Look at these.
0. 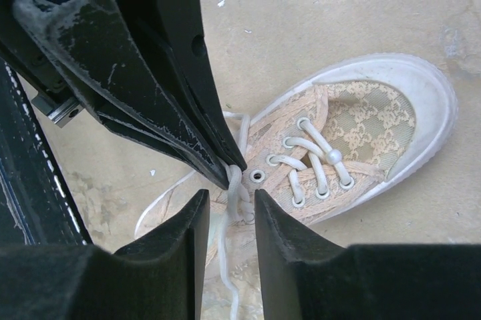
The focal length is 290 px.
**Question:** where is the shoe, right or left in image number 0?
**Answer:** Right

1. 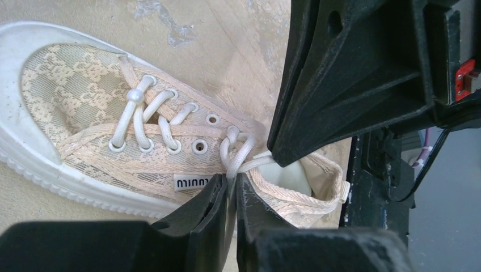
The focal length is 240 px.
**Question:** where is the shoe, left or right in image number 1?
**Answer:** Left

